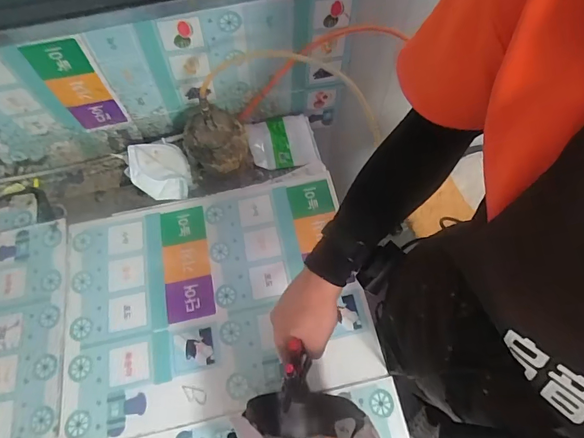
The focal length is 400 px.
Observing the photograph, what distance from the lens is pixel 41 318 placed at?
745 millimetres

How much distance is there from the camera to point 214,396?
2.254 feet

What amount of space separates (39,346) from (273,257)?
0.437m

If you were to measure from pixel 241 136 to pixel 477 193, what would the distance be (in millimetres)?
787

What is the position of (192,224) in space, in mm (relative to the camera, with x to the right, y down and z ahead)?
(-198, 8, 792)

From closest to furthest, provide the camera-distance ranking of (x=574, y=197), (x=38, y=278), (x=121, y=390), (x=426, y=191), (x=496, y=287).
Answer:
(x=574, y=197), (x=496, y=287), (x=426, y=191), (x=121, y=390), (x=38, y=278)

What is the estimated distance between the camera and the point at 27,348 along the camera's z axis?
72.8cm

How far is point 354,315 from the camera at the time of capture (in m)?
0.716

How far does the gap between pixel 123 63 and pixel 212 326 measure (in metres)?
0.483

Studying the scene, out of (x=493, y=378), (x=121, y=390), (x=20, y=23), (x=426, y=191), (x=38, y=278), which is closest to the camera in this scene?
(x=493, y=378)

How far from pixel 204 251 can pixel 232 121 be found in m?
0.257

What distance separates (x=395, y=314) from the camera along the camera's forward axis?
614mm

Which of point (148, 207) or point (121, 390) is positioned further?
point (148, 207)

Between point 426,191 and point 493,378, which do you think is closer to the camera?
point 493,378

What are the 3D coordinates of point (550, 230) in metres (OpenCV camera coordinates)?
(0.183, 0.007, 0.281)

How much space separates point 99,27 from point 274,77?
314mm

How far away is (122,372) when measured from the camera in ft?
2.303

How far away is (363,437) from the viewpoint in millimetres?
476

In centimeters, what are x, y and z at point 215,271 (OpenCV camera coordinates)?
(-14.4, 9.4, 75.8)

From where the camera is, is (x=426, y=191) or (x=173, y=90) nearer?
(x=426, y=191)

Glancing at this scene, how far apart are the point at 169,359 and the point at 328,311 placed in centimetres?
35.5

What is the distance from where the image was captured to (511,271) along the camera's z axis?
32.0 centimetres

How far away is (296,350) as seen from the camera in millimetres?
489
